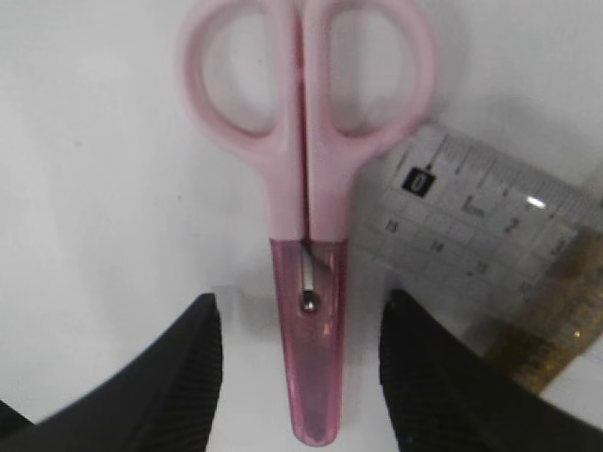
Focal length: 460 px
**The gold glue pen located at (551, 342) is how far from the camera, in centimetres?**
approx. 10.5cm

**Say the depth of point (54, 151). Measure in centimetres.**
approx. 11.5cm

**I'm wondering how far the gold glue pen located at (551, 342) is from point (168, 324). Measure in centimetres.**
approx. 9.9cm

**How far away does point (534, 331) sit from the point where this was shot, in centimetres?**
approx. 10.8cm

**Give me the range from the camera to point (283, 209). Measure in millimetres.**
approx. 109mm

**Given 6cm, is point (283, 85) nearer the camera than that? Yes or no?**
no

